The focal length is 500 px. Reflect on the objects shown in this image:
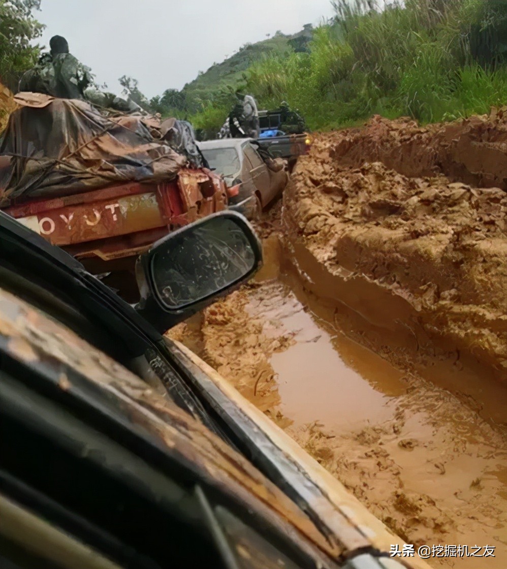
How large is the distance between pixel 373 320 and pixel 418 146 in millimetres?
4141

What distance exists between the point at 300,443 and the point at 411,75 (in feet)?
32.0

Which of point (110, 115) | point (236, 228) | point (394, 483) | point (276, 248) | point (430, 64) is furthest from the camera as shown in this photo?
point (430, 64)

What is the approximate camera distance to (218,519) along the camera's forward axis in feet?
2.31

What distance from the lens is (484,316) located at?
317 centimetres

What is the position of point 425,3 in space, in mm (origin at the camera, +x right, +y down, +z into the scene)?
(4398, -7157, 12820)

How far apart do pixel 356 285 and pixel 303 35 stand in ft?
127

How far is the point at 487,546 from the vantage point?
2291 millimetres

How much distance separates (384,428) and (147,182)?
2.56 meters

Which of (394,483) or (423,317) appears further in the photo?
(423,317)

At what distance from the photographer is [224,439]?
44.3 inches

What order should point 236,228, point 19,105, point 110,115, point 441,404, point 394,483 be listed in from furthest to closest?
point 110,115 > point 19,105 > point 441,404 > point 394,483 > point 236,228

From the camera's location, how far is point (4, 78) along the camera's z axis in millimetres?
12930

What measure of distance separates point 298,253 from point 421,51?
8205 millimetres

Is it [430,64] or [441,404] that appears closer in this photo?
[441,404]

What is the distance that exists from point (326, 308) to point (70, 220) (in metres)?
2.46

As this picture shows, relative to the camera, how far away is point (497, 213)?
399 centimetres

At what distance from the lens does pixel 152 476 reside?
0.67 metres

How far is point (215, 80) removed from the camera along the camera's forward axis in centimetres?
3703

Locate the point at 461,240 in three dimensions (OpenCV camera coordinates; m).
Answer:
(1.49, -0.32, 3.61)

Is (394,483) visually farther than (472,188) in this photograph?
No

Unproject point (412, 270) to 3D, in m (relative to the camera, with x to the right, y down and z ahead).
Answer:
(1.23, -0.11, 3.90)

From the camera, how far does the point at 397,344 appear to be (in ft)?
13.0
